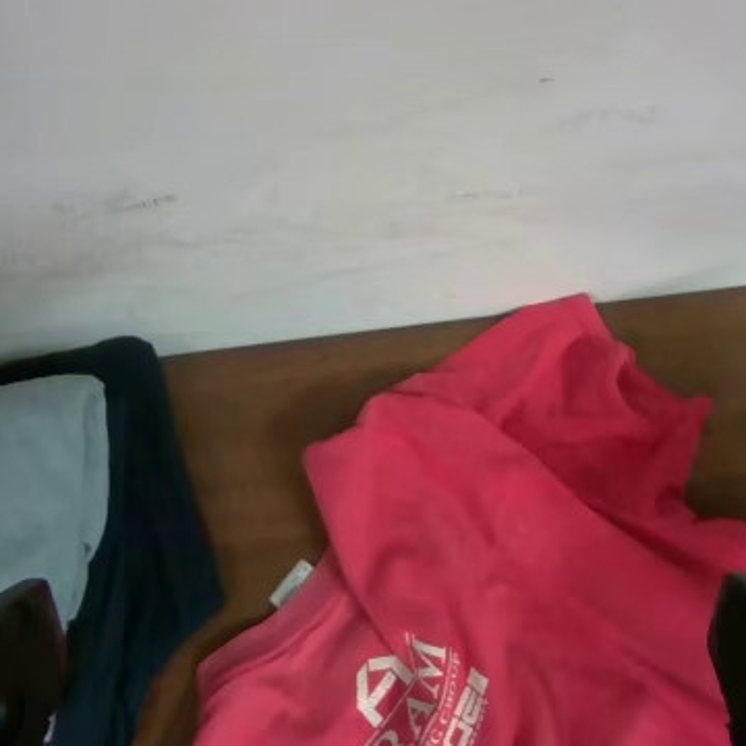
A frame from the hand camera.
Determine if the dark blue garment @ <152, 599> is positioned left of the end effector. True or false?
True.
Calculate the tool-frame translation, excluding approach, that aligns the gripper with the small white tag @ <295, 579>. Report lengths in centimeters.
You'd move 6.3cm left and 24.8cm down.
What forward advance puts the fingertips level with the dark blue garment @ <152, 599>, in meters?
0.245m.
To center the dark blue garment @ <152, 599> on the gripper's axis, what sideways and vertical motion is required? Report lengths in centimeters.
Shift 15.0cm left and 24.1cm down.
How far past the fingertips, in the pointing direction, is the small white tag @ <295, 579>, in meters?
0.272m ahead.
